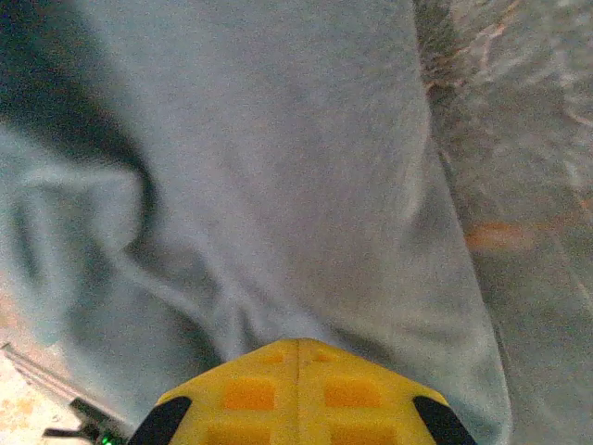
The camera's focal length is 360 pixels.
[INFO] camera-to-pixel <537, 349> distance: 3.1 inches
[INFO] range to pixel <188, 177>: 3.7 inches
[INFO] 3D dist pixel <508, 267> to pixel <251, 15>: 2.8 inches
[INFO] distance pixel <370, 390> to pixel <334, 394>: 0.3 inches
